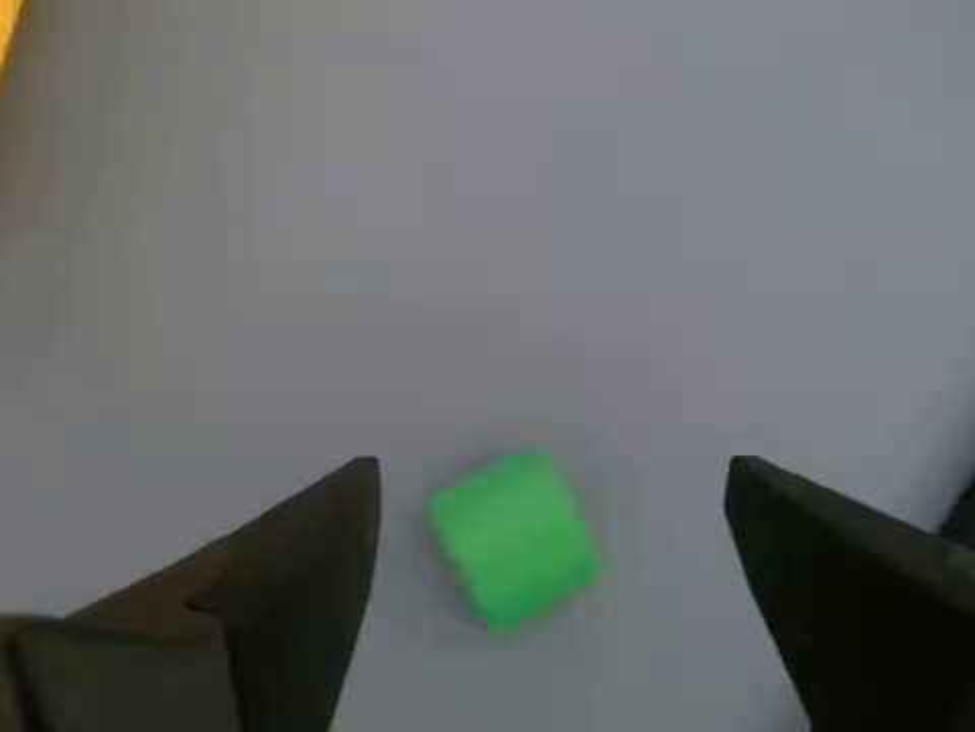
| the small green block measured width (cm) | 3.2 |
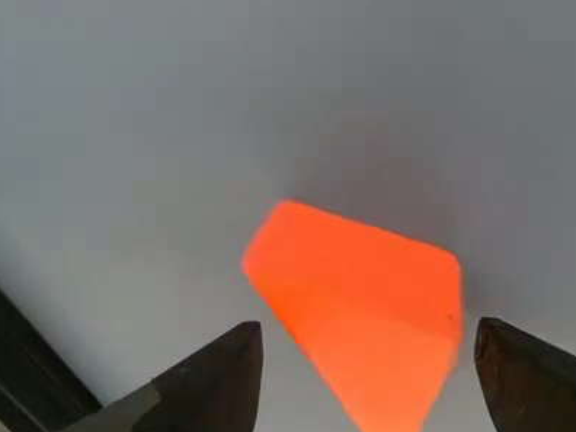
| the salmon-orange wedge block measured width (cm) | 4.1 |
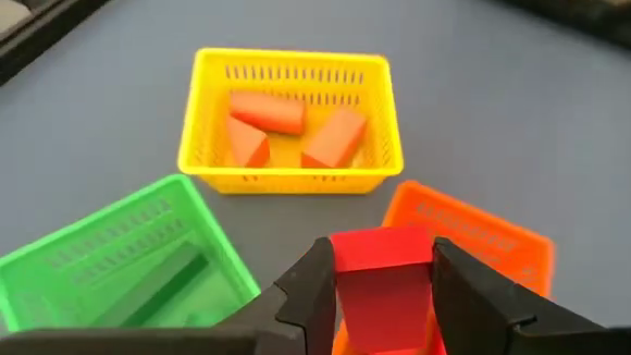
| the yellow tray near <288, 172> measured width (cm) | 15.6 |
